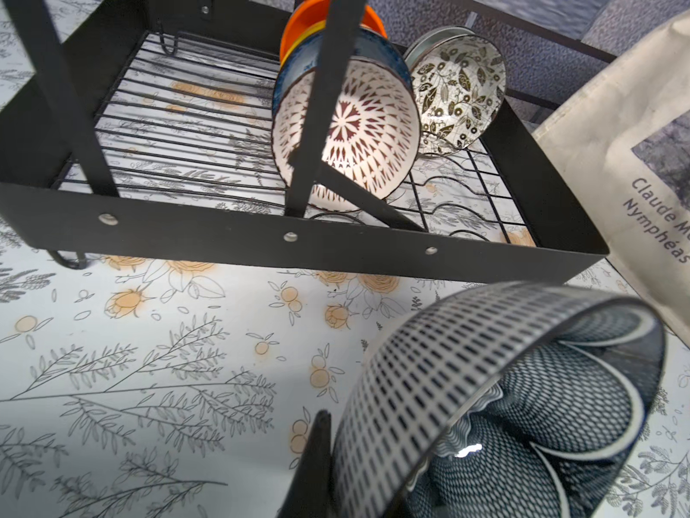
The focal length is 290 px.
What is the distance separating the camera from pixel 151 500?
0.461 ft

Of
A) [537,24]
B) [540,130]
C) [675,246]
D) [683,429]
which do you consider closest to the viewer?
[683,429]

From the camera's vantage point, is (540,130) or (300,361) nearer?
(300,361)

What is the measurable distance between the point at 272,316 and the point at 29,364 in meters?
0.130

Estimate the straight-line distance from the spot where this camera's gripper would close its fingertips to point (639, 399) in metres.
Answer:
0.103

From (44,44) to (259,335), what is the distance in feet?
0.522

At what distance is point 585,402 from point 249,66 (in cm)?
42.2

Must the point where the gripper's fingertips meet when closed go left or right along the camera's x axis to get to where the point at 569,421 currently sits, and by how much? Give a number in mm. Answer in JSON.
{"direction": "right", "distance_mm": 86}

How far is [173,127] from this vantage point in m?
0.270

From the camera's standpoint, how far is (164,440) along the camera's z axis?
15.4cm

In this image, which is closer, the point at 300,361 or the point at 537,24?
the point at 300,361

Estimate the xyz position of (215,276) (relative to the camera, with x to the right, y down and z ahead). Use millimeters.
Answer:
(-94, 12, 209)

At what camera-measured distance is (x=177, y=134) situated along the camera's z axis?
269mm

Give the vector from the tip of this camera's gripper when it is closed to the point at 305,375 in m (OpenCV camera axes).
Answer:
(-0.024, 0.021, 0.095)

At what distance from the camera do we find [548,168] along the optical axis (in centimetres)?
28.6

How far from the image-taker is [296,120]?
20.9cm

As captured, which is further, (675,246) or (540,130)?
(540,130)

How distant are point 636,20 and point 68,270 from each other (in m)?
0.742

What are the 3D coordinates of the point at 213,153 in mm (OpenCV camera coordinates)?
(-123, -92, 269)

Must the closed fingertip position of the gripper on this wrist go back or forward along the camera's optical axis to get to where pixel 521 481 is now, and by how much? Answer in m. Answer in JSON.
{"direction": "forward", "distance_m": 0.022}

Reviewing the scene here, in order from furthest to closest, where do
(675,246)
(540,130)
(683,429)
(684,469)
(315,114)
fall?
1. (540,130)
2. (675,246)
3. (683,429)
4. (684,469)
5. (315,114)

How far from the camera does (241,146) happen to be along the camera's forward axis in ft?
0.932

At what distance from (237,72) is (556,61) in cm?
49.8

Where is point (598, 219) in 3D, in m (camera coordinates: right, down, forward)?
(0.309, -0.046, 0.361)

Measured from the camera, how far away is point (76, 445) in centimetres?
14.3

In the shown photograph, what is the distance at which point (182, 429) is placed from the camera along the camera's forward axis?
158 mm
